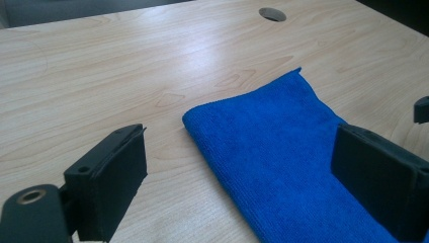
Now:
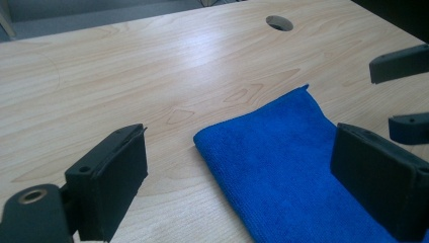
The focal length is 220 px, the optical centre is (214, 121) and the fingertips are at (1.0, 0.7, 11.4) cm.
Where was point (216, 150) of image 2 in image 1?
[205, 128]
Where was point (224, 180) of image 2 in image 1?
[213, 158]
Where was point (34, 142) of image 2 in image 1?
[18, 123]
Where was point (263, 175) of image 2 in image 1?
[255, 155]
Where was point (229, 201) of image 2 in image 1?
[218, 179]
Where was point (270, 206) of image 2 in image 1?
[262, 183]
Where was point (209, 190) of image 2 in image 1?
[200, 170]
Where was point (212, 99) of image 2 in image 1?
[203, 84]
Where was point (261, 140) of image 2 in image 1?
[253, 121]
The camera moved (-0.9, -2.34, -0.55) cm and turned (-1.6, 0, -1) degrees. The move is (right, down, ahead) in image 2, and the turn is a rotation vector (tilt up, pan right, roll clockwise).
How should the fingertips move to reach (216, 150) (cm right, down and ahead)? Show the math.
Same point in image 1: (205, 128)
Lens distortion: small
Without the rotation = (205, 128) rotated by (1.6, 0, 1) degrees = (205, 122)
Disparity in y = 122 - 150 = -28 px
Pixels from centre = 122 - 121 = 1 px
Depth = (focal length * move down - pixels from centre * move ahead) / disparity = (220 * (-2.34) - 1 * (-0.55)) / (-28) = (-514.8 - (-0.55)) / (-28) = -514.25 / (-28) = 18.4 cm
Right of the camera = (x - centre x) * depth / focal length = (216 - 214) * 18.4 / 220 = 0.2 cm
Down from the camera = (y - centre y) * depth / focal length = (150 - 121) * 18.4 / 220 = 2.4 cm
From the fingertips = (right, down, depth) - fingertips = (0.2, 2.4, 18.4) - (1.0, 0.7, 11.4) = (-0.8, 1.7, 7.0) cm
Would closing now pinch that exact spot? no
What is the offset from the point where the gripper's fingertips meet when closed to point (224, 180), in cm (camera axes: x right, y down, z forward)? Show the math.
Same point in image 1: (213, 158)
Lens distortion: small
Without the rotation = (213, 158) rotated by (1.6, 0, 1) degrees = (212, 152)
Disparity in y = 152 - 180 = -28 px
Pixels from centre = 152 - 121 = 31 px
Depth = (focal length * move down - pixels from centre * move ahead) / disparity = (220 * (-2.34) - 31 * (-0.55)) / (-28) = (-514.8 - (-17.05)) / (-28) = -497.75 / (-28) = 17.8 cm
Right of the camera = (x - centre x) * depth / focal length = (224 - 214) * 17.8 / 220 = 0.8 cm
Down from the camera = (y - centre y) * depth / focal length = (180 - 121) * 17.8 / 220 = 4.8 cm
From the fingertips = (right, down, depth) - fingertips = (0.8, 4.8, 17.8) - (1.0, 0.7, 11.4) = (-0.2, 4.1, 6.4) cm
Would closing now pinch that exact spot? no
